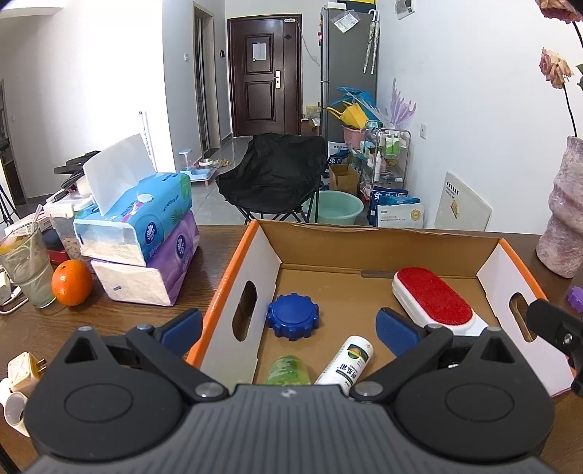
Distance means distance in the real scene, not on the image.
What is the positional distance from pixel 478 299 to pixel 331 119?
268.5 centimetres

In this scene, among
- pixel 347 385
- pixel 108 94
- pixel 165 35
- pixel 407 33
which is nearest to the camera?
pixel 347 385

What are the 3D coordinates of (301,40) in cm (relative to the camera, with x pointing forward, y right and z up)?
(345.8, 18.0, 322.7)

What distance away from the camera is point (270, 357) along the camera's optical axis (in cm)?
24.5

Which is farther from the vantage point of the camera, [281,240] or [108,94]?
[108,94]

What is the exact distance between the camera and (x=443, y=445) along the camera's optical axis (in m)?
0.036

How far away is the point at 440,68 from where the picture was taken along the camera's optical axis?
3.684 feet

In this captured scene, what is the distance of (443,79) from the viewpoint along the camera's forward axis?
3.677 ft

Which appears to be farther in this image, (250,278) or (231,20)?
(231,20)

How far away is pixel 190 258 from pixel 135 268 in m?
0.102

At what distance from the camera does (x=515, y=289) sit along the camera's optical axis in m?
0.239

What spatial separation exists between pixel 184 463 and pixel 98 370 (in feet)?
0.132

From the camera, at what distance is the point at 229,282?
0.766 feet

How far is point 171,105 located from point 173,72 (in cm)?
35.5

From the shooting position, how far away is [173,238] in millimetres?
314

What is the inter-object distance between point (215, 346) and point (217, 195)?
7.643 ft

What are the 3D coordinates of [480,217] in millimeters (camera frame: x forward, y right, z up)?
(948, 804, 108)

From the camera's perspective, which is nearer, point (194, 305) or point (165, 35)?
point (194, 305)

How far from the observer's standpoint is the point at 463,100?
98.1 centimetres

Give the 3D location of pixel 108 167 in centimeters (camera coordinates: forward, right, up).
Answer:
(23.8, -19.6, 8.1)

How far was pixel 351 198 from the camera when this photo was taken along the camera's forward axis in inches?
74.68

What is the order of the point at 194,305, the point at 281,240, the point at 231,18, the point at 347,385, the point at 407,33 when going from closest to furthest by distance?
the point at 347,385 < the point at 194,305 < the point at 281,240 < the point at 407,33 < the point at 231,18

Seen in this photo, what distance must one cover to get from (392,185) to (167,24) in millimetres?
2495
